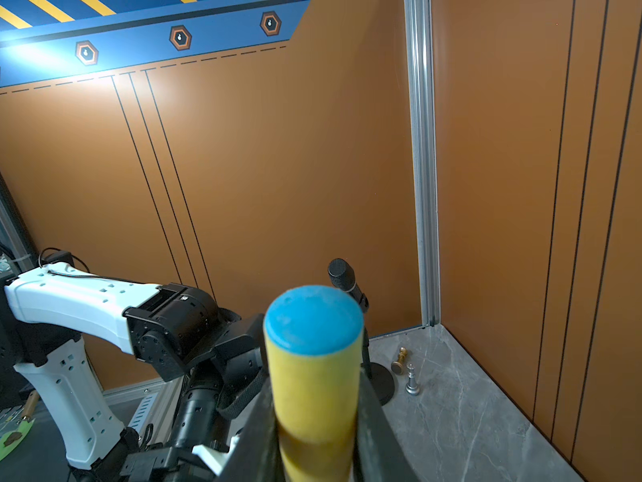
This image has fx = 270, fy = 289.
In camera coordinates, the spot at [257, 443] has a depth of 3 in.
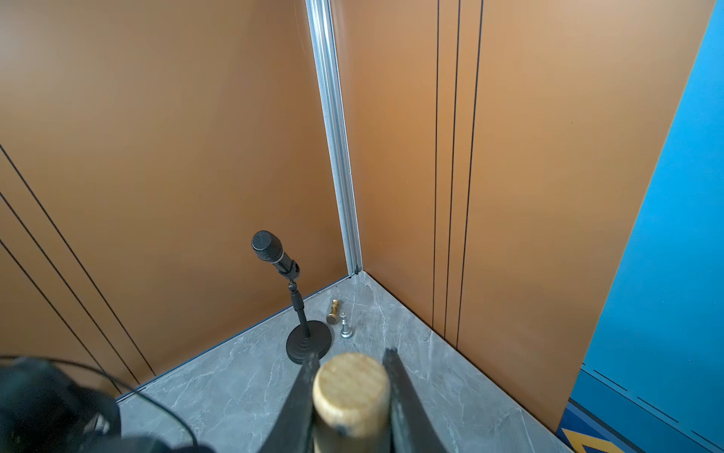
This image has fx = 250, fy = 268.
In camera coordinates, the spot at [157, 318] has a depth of 25 in.
